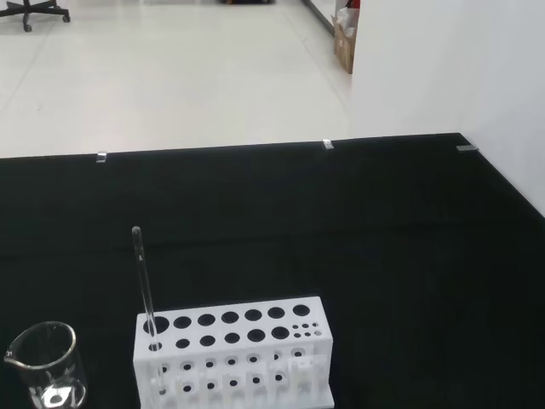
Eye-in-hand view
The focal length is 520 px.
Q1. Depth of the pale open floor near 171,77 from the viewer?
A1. The depth is 329.4 cm.

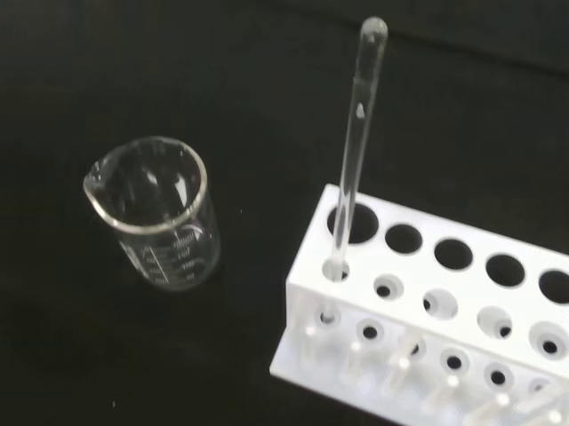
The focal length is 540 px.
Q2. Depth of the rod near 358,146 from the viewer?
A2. The depth is 21.3 cm.

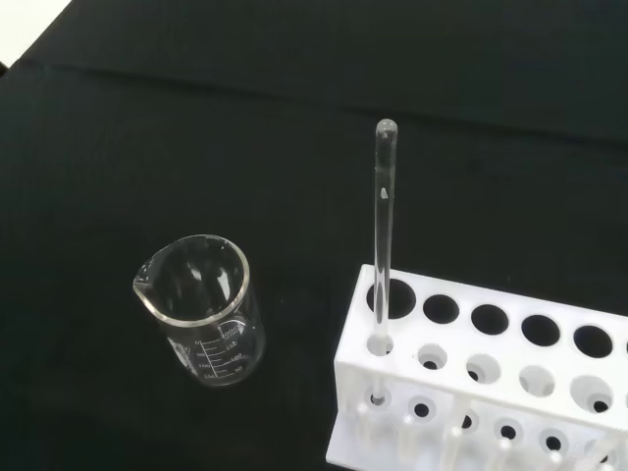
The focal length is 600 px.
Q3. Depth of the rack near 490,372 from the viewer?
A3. The depth is 34.5 cm.

